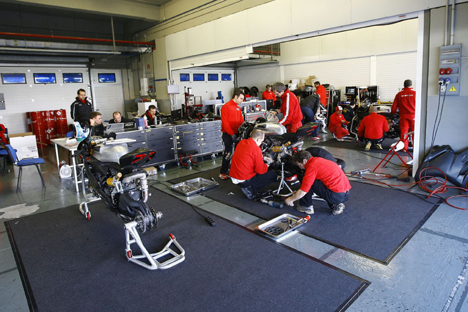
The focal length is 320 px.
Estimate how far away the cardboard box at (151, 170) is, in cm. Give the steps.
Endpoints: (144, 170), (157, 170)
True size ≈ 25.3 cm
Apparent size = 157 - 144 = 13 px
Distance from the camera = focal length * true size / apparent size = 320 * 25.3 / 13 = 622.8 cm
